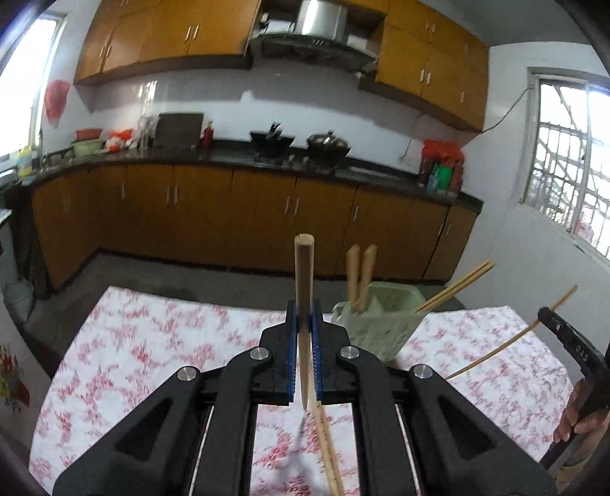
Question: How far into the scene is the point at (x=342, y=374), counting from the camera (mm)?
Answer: 68 millimetres.

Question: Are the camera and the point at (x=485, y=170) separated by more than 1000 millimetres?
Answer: Yes.

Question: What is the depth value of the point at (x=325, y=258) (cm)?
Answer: 163.3 centimetres.

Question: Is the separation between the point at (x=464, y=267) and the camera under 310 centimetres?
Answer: Yes.

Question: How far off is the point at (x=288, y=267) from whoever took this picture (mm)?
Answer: 1632 millimetres.

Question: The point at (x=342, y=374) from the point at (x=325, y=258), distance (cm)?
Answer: 157.1 centimetres.

